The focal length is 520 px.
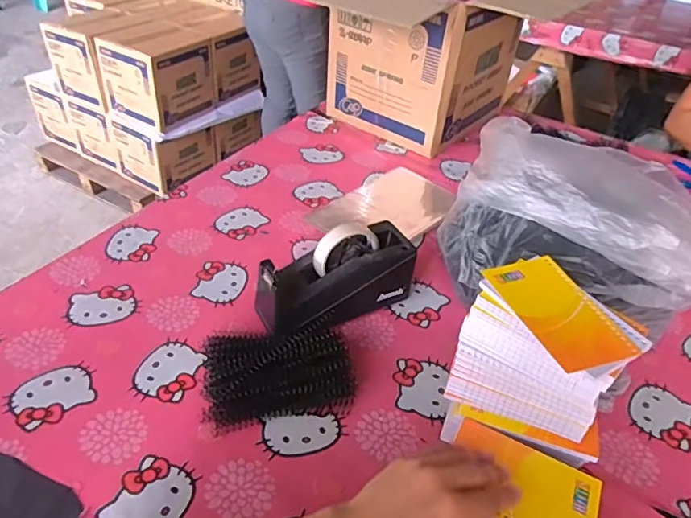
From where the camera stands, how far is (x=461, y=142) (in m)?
1.12

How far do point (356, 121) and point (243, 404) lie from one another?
2.472ft

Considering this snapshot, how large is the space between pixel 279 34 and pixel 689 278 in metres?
1.82

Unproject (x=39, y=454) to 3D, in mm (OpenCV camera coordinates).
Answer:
(-309, 197, 524)

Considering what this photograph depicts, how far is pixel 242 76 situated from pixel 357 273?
2.01m

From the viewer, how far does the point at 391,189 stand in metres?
1.00

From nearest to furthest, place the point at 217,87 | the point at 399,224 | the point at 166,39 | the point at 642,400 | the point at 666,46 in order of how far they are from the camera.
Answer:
the point at 642,400
the point at 399,224
the point at 666,46
the point at 166,39
the point at 217,87

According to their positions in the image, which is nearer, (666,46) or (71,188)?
(666,46)

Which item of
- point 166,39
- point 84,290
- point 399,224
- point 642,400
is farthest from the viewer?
point 166,39

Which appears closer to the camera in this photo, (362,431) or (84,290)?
(362,431)

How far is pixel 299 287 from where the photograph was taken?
2.102 feet

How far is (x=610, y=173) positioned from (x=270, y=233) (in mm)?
490

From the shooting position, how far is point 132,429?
1.815 feet

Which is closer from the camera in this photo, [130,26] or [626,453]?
[626,453]

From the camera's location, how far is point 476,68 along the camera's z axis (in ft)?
3.34

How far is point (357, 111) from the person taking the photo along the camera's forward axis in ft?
3.71

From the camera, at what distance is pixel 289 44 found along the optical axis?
2.05 meters

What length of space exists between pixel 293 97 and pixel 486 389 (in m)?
1.96

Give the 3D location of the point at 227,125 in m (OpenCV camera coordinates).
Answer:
(-0.559, -0.635, 2.457)

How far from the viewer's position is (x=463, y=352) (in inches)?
19.99

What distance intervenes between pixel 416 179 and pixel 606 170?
44.8cm

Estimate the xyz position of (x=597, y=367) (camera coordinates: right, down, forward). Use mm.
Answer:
(202, 88, 417)

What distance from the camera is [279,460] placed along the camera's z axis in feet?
1.77
